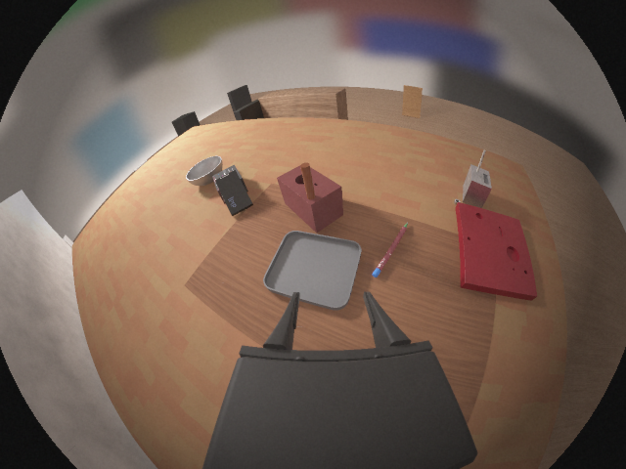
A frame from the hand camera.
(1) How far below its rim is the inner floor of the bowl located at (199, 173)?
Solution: 4.6 cm
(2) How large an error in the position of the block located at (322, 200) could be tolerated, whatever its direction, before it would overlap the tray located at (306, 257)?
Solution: 1.1 cm
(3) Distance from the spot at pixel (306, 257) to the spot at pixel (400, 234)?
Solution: 16.9 cm
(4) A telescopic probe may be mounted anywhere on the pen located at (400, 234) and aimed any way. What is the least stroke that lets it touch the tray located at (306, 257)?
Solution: 2.5 cm
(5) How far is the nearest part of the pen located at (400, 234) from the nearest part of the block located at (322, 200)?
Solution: 11.3 cm
